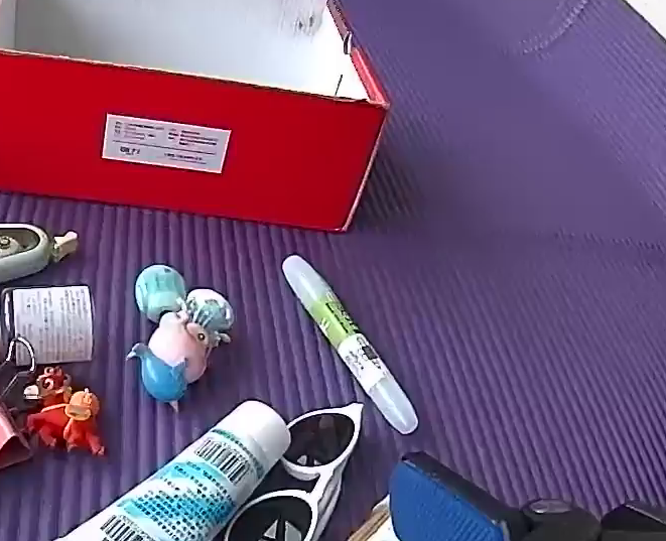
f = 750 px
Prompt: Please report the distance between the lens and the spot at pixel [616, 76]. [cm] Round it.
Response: 85

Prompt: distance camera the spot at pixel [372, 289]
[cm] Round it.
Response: 51

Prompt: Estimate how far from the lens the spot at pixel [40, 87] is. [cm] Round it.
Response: 43

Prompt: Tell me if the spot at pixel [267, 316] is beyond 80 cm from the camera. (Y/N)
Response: N.

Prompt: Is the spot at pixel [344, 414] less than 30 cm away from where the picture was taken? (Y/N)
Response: N.

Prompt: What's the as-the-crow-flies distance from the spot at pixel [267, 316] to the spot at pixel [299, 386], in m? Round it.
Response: 0.06

